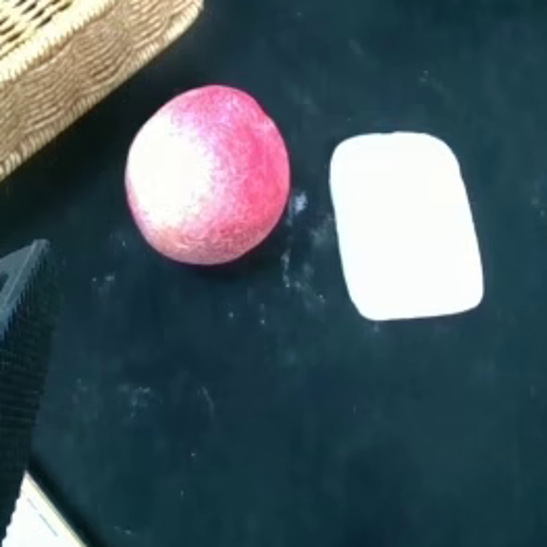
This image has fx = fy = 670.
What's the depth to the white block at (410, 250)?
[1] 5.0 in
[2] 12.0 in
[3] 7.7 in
2
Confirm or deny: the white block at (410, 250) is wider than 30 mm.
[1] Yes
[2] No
1
